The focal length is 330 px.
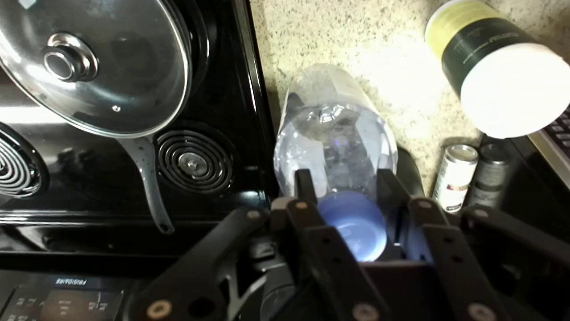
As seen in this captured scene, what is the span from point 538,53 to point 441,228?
0.268 meters

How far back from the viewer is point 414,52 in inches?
19.12

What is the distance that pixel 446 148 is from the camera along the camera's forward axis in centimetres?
56.8

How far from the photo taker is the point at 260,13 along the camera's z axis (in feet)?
1.560

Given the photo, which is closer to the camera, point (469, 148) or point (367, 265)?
point (367, 265)

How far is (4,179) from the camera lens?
0.681 m

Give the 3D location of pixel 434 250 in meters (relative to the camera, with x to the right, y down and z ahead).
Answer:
(0.042, 0.026, 0.094)

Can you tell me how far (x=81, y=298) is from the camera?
22.97 inches

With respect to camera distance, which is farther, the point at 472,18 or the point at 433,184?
the point at 433,184

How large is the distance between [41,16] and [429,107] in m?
0.547

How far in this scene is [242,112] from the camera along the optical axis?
523 mm

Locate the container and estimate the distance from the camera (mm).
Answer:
[476, 49], 319 mm

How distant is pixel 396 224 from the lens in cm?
14.4

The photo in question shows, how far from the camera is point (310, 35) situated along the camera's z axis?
0.487 m

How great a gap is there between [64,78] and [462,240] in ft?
1.432

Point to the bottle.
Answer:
[336,133]

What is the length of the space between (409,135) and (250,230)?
20.40 inches

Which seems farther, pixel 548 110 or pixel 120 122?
pixel 120 122

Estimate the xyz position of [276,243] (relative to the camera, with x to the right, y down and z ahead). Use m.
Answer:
(-0.004, 0.030, 0.119)
